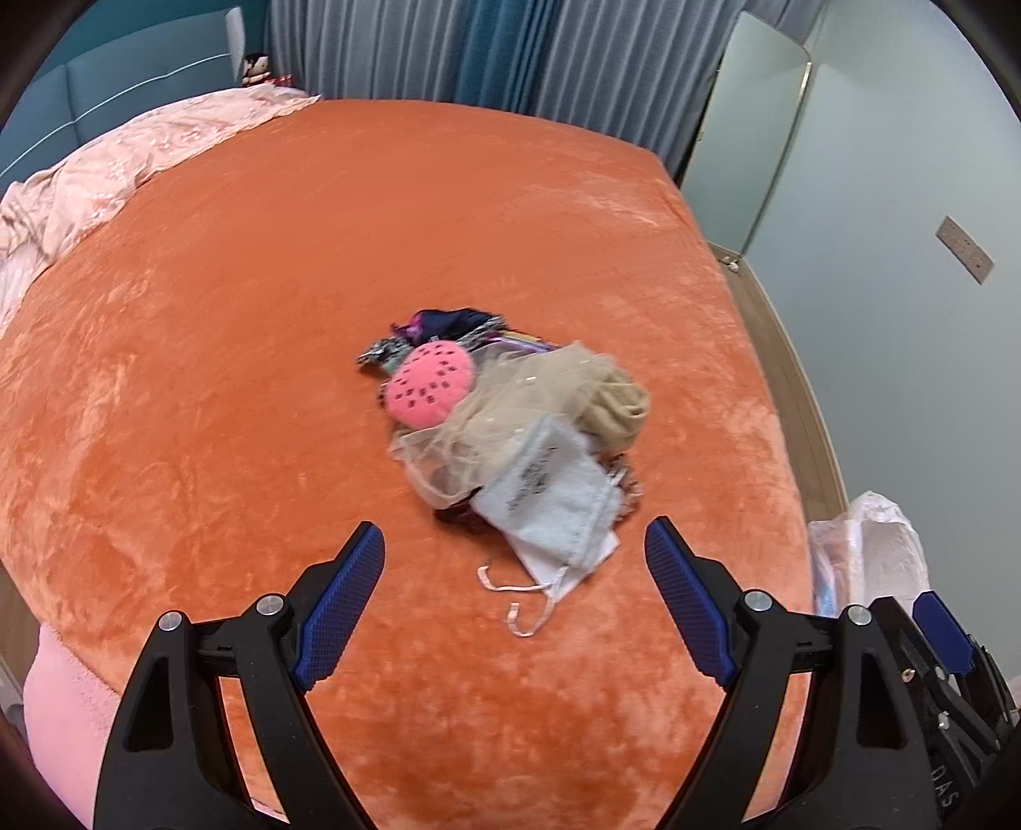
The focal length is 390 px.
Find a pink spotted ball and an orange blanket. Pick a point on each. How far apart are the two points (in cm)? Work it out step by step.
Pink spotted ball: pixel (431, 382), depth ≈ 28.0 cm
Orange blanket: pixel (254, 318), depth ≈ 35.6 cm
Gap across the image ≈ 23.9 cm
Depth gap = 35.6 - 28.0 = 7.6 cm
Total distance = √(gap across the image² + depth gap²) = √(23.9² + 7.6²) = 25.1 cm
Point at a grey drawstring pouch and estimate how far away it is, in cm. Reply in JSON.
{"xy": [548, 504], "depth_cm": 25.2}
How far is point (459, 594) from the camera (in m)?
0.241
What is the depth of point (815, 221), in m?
1.192
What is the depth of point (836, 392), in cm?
106.4
